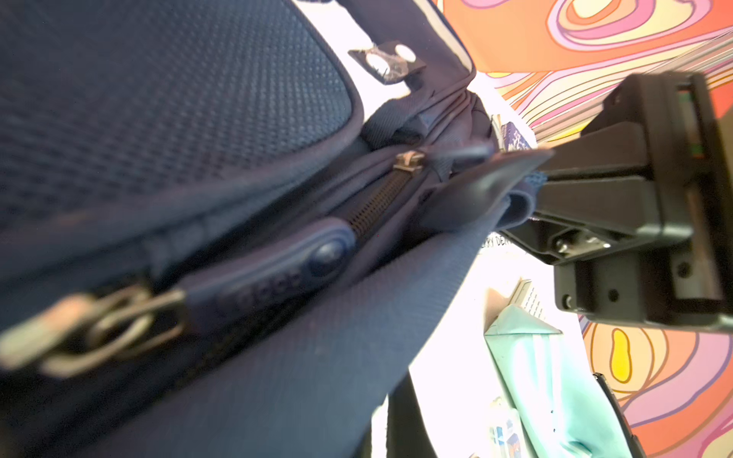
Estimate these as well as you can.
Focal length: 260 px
1. Which is nearer in depth, point (550,249) or point (478,326)?
point (550,249)
2. Compute the depth of point (550,115) in camera coordinates.
around 66.0 centimeters
3. am i right that point (418,408) is further from camera than point (625,226)
Answer yes or no.
no
4. Compute the depth of point (339,74) in camera coordinates.
around 9.1 centimeters
5. So how far away from us is point (392,118) in this picture?
around 10.9 centimeters
6. How far is point (339,74) from point (392,118)?
around 2.8 centimeters
